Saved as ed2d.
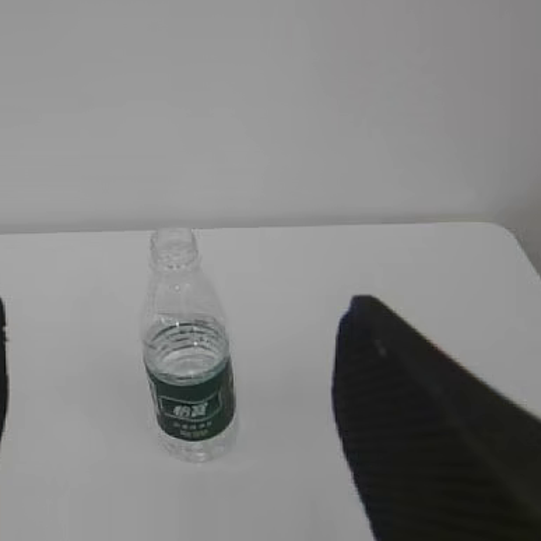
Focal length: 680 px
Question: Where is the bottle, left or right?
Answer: left

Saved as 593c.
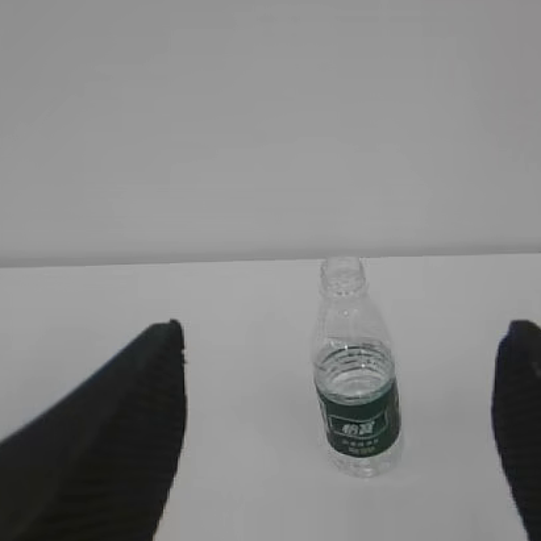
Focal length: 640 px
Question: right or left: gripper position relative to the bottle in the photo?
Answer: left

